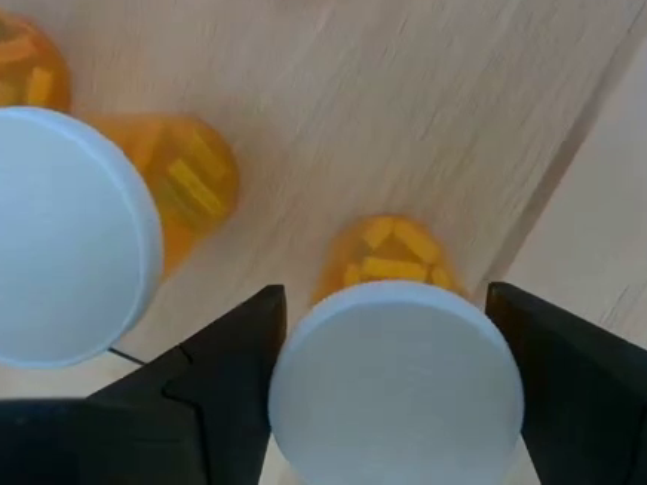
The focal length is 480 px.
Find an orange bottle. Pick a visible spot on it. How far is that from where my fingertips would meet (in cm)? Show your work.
Where the fingertips would meet: pixel (385, 306), depth ≈ 11.0 cm
Orange bottle: pixel (392, 374), depth ≈ 8.4 cm
Ahead = object depth − fingertip depth = 8.4 − 11.0 = -2.6 cm
Right of the fingertips ≈ -0.1 cm
Down from the fingertips ≈ 0.8 cm
Distance = √(ahead² + right² + down²) = √((-2.6)² + (-0.1)² + 0.8²) = 2.7 cm
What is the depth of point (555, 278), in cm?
19.1
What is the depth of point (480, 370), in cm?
8.3
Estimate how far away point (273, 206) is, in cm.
14.5
